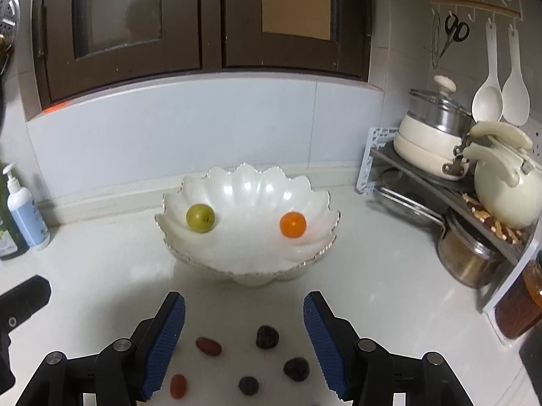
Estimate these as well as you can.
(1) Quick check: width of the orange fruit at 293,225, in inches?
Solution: 1.8 in
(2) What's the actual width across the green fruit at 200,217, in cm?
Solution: 5.0 cm
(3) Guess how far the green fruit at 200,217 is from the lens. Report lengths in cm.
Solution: 40.2 cm
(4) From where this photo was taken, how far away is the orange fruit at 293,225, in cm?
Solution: 39.9 cm
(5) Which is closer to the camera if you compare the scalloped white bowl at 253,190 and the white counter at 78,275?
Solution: The white counter
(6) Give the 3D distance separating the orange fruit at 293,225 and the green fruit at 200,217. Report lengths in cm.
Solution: 15.0 cm
